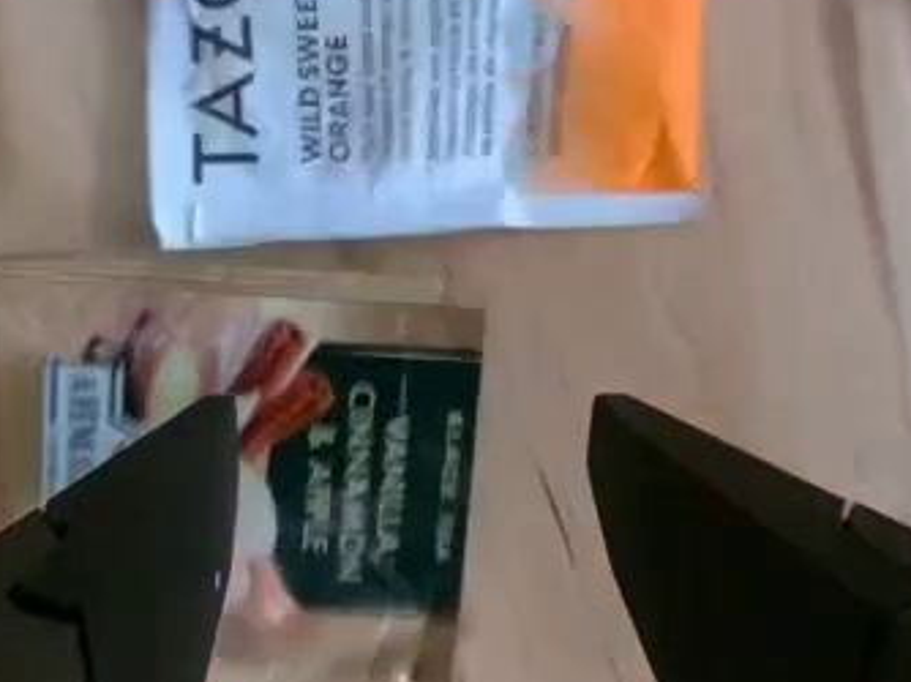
Wrist image vertical direction from the gripper's centerline for the orange-and-white sachet @ [426, 17]:
up
remaining stroke from fingertips to the brown vanilla sachet @ [276, 481]:
0.020 m
forward fingertip travel left to the orange-and-white sachet @ [426, 17]:
0.036 m
sideways offset of the brown vanilla sachet @ [276, 481] from fingertips:
0.021 m to the left
Cam view up-or-down from the gripper's centerline for the brown vanilla sachet @ [276, 481]:
down
